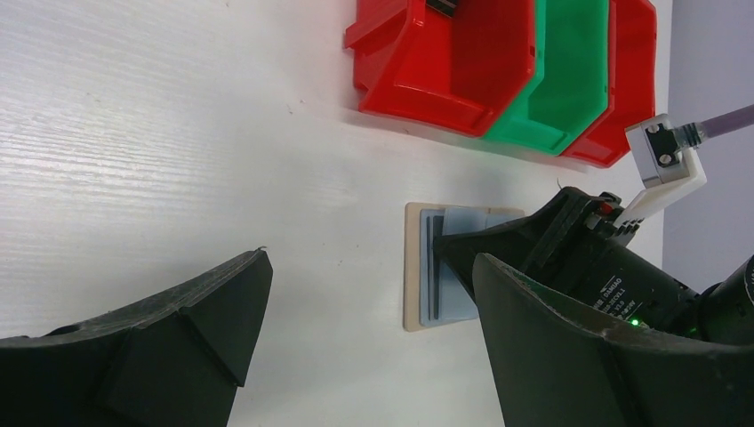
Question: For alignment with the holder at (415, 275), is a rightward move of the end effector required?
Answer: yes

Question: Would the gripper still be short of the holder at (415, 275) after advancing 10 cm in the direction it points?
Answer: no

